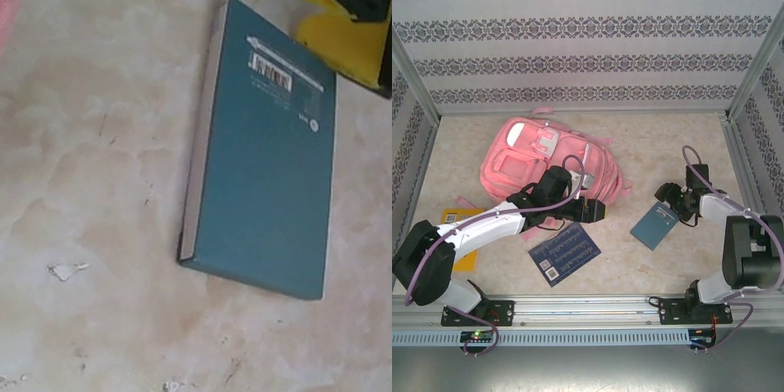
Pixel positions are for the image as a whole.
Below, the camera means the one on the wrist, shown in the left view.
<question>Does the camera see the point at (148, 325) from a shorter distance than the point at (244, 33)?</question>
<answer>Yep</answer>
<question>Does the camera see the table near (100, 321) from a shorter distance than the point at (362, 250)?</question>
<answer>Yep</answer>
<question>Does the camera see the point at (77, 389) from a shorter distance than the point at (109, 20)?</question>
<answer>Yep</answer>
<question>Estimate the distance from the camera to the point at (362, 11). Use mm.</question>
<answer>About 238mm</answer>
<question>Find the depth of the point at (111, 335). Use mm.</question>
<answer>About 234mm</answer>
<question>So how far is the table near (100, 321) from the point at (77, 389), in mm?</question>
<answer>About 29mm</answer>
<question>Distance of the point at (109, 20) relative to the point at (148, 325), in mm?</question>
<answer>About 143mm</answer>
